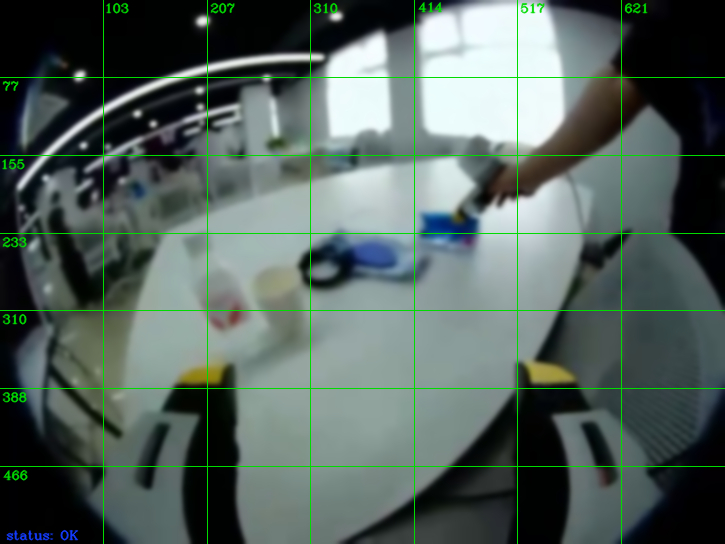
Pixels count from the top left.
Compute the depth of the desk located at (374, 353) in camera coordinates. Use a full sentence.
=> From the lens, the desk located at (374, 353) is about 11.2 in away.
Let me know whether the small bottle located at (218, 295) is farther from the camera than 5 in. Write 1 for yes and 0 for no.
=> 1
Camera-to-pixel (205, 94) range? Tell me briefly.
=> The camera's distance to pixel (205, 94) comes out to 130.0 in.
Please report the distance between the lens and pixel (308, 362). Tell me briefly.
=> The camera's distance to pixel (308, 362) comes out to 10.8 in.
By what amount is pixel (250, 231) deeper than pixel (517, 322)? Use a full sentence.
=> The camera's distance to pixel (250, 231) is greater than its distance to pixel (517, 322) by 13.6 in.
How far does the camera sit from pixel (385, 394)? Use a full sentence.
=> The estimated depth of pixel (385, 394) from the camera is 9.2 in.
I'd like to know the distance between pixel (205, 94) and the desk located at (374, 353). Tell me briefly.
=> Straight-line distance, pixel (205, 94) to the desk located at (374, 353): 241.8 in.
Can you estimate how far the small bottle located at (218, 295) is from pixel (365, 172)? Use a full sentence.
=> Going straight from pixel (365, 172) to the small bottle located at (218, 295) covers 45.4 in.
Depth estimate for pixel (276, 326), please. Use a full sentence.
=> Relative to the camera, pixel (276, 326) sits at a depth of 11.4 in.
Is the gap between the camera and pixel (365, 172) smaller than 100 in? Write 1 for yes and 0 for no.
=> 1
